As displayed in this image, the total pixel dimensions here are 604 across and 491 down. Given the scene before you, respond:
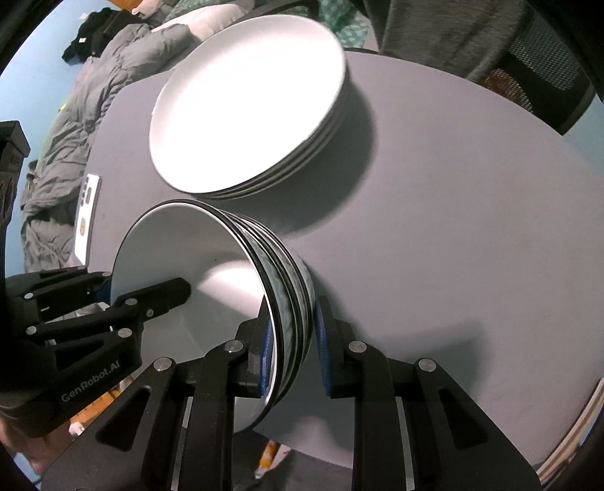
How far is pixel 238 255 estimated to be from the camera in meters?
0.142

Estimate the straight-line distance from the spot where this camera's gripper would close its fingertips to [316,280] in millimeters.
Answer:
37

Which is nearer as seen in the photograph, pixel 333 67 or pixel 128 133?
pixel 333 67

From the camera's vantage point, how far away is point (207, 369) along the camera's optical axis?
0.066 m

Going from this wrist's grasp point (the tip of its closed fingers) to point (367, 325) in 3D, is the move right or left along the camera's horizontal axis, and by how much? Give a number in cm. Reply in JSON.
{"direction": "right", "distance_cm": 5.2}

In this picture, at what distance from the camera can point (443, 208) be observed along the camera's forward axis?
0.439 ft

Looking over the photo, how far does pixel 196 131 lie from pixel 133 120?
0.625 ft

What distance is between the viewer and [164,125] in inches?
6.47

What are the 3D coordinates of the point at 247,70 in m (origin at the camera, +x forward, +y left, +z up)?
(0.159, 0.039, 0.153)

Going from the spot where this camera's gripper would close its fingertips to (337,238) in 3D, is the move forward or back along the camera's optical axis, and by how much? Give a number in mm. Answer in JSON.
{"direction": "forward", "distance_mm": 28}

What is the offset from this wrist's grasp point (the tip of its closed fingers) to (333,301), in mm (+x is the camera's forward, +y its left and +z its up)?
(28, -28, -3)

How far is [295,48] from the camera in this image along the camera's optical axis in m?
0.135

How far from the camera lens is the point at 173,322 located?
0.449ft

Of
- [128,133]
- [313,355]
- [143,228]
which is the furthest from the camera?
[128,133]

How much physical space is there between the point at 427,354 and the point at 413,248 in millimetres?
79

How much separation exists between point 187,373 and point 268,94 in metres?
0.188

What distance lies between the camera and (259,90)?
158mm

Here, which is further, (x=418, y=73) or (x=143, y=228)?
(x=418, y=73)

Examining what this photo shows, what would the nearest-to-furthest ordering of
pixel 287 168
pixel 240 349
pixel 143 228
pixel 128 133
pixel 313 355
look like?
pixel 240 349, pixel 143 228, pixel 287 168, pixel 313 355, pixel 128 133

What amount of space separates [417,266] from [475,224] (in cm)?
5.5

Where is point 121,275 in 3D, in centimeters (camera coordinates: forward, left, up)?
(10.8, 10.0, -1.8)

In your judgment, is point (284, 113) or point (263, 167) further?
point (284, 113)

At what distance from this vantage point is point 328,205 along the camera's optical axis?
15.9cm

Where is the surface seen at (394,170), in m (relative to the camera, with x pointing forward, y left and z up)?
(0.145, -0.072, 0.052)

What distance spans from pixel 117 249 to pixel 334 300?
27.5 centimetres

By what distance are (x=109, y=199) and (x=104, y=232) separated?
48mm

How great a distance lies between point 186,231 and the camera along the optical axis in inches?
4.61
